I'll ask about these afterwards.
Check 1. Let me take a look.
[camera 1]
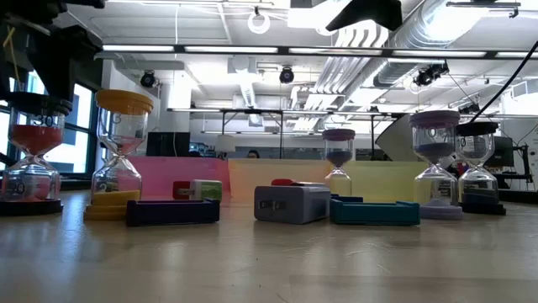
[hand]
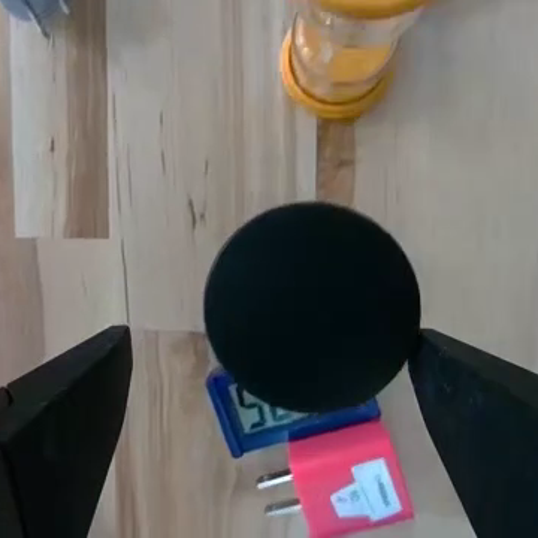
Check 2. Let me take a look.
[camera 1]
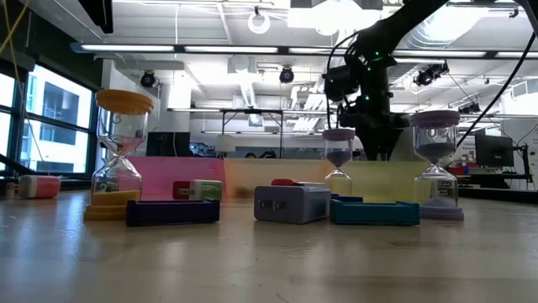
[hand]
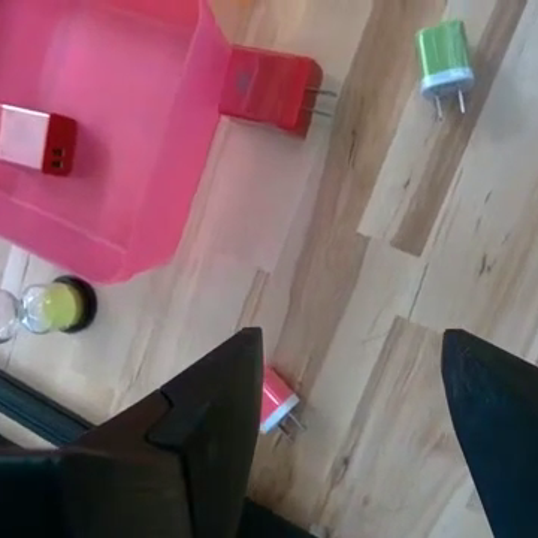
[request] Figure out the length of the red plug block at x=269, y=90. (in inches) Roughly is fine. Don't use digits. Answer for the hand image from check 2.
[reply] Three inches
